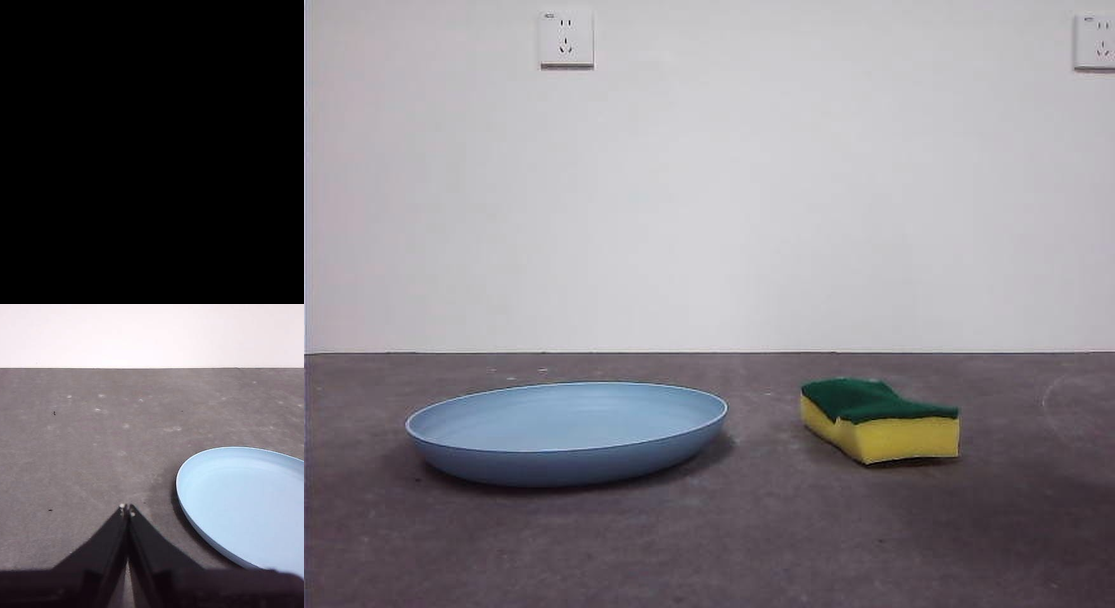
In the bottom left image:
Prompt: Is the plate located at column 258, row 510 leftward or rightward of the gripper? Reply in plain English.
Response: With respect to the fingers, the plate located at column 258, row 510 is located on the right.

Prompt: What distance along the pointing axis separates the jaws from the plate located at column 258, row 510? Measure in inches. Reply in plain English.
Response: The approach-axis offset between the TCP and the plate located at column 258, row 510 is 6.3in.

